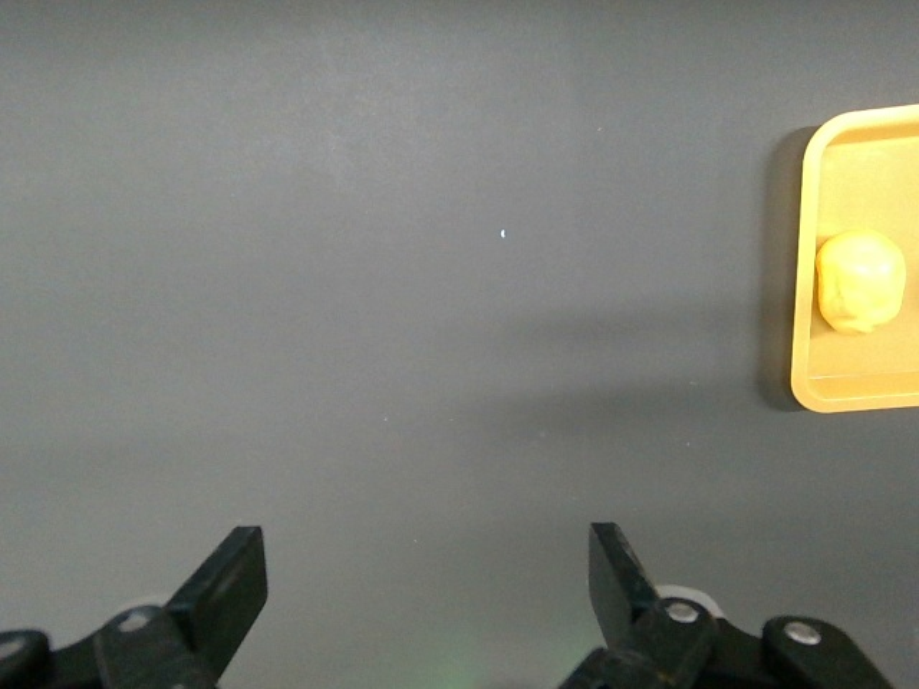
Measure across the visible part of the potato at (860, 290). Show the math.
Real span ~ 8.6 cm
Opposite edges: (860, 231), (860, 333)
Apparent span = 333 - 231 = 102 px
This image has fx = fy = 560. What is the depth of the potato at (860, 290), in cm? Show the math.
Depth = focal length * real span / apparent span = 560 * 8.6 / 102 = 47.2 cm
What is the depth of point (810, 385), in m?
0.519
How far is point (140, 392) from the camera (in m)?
0.571
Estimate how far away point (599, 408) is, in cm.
55.3
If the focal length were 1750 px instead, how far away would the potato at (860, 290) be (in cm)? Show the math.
Depth = focal length * real span / apparent span = 1750 * 8.6 / 102 = 147.5 cm
